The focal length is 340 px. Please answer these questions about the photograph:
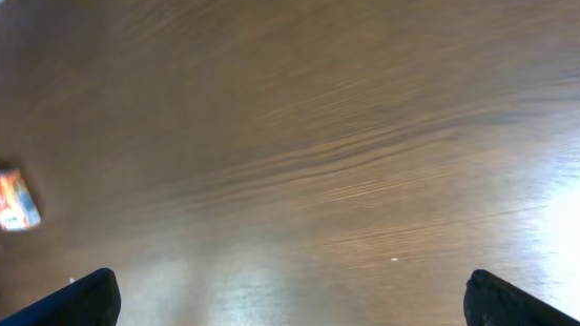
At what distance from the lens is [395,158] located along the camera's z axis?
291 mm

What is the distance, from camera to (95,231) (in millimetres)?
442

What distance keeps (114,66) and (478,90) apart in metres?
0.335

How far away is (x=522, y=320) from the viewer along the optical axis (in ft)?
0.235

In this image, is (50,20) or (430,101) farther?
(50,20)

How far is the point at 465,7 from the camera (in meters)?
0.239

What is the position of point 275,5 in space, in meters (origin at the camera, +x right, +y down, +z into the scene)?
(-0.011, -0.128, 0.277)

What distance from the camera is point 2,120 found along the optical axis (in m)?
0.420

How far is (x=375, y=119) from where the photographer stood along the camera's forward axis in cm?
28.5

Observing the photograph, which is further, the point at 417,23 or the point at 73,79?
the point at 73,79

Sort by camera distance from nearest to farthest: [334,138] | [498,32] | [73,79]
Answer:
[498,32]
[334,138]
[73,79]

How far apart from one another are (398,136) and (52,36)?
36.4 centimetres

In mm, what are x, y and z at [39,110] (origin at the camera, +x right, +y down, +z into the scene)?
(-295, -61, 395)

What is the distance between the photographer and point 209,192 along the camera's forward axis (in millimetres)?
363

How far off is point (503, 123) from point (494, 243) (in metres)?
0.105

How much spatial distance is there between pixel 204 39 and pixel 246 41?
4.1 cm

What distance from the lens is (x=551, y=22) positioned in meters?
0.228

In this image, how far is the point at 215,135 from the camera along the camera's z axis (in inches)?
13.22

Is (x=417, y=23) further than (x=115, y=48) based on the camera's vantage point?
No

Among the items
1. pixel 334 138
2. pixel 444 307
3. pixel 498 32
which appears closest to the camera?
pixel 498 32

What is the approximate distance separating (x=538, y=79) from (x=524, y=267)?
0.522 ft

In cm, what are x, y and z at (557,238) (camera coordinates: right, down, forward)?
(21.6, 6.1, 27.5)

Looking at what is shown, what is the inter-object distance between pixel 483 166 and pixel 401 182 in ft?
0.211
